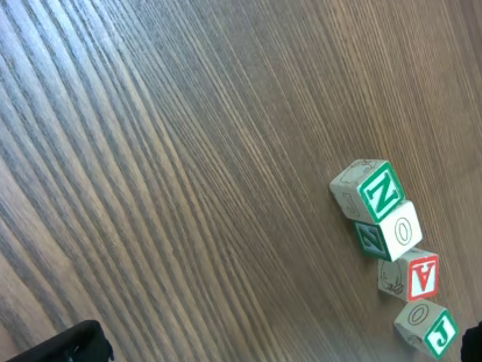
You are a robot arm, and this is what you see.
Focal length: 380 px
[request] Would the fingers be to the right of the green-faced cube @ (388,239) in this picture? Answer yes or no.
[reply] No.
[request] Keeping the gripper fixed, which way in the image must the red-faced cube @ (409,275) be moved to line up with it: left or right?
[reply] left
